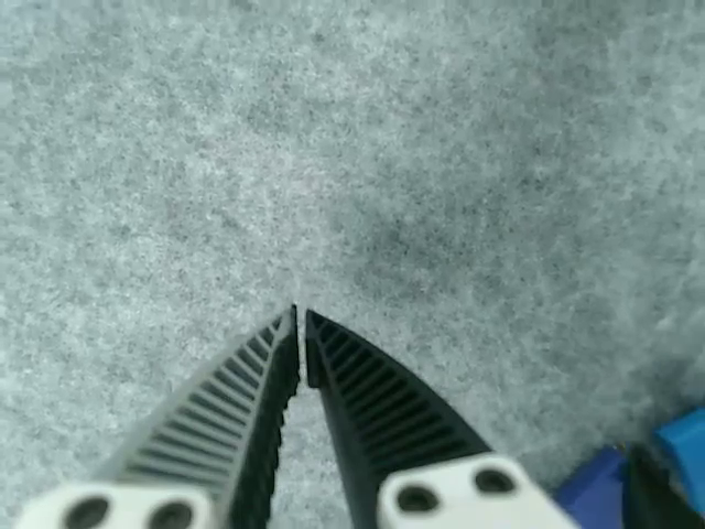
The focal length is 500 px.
**Question:** The surface at (72, 450): more than 10 inches from the lens or not? (Y/N)
**Answer:** N

**Question:** Estimate depth: the surface at (30, 459). Give it in inches.
**Answer:** Roughly 6.3 inches.

**Question:** Distance of the surface at (182, 130) from the lens in inches?
**Answer:** Maybe 5.5 inches.

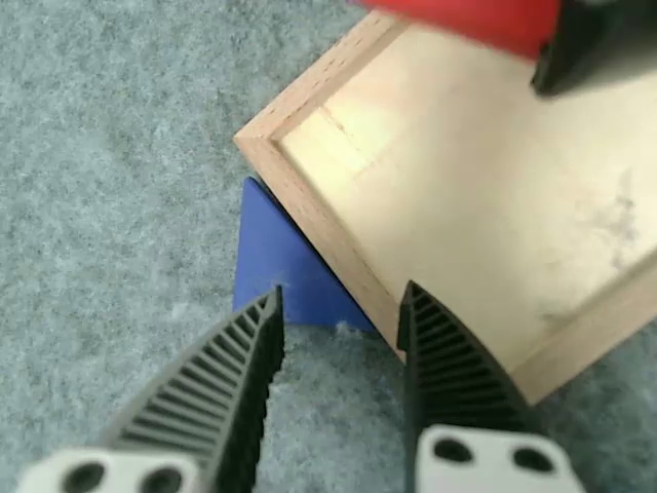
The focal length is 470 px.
**Question:** The surface at (323, 397): more than 10 inches from the lens or not? (Y/N)
**Answer:** N

**Question:** Estimate depth: the surface at (260, 281). Give it in inches.
**Answer:** Roughly 5.6 inches.

**Question:** Distance of the surface at (281, 386) from the lens in inches?
**Answer:** Maybe 5.7 inches.

